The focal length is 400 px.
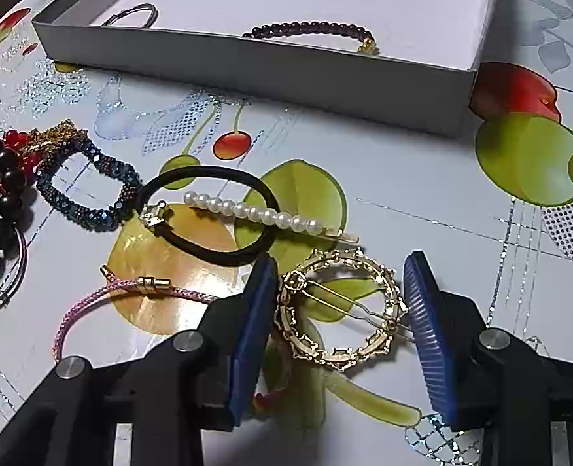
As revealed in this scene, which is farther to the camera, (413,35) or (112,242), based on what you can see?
(413,35)

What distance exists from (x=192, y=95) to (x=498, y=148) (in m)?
0.149

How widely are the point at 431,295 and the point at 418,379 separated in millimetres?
32

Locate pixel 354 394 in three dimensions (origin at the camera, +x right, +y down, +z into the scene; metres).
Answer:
(0.019, 0.049, 0.113)

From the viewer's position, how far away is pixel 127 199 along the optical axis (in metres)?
0.162

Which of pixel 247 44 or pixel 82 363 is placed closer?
pixel 82 363

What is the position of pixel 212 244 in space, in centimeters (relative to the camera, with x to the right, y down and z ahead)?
(-2.8, 0.5, 14.8)

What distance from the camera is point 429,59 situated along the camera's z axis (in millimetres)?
178

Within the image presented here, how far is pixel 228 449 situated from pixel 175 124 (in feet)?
0.473

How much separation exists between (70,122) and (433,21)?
219 millimetres

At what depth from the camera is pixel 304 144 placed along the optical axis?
0.166m

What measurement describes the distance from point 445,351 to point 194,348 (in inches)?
2.07

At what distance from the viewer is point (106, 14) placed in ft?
0.886

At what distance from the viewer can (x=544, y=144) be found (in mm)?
144

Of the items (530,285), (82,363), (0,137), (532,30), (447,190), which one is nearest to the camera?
(82,363)

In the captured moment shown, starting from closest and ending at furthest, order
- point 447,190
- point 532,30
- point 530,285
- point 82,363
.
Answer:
point 82,363 < point 530,285 < point 447,190 < point 532,30

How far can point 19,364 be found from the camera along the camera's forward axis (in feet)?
0.438

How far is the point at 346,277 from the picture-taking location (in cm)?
13.3

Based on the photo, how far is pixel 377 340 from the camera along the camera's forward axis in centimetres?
11.7

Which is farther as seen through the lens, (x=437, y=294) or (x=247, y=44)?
(x=247, y=44)

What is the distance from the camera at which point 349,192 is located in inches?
5.90

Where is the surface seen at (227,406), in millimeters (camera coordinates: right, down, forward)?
(-12, 34, 73)

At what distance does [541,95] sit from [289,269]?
0.146 metres
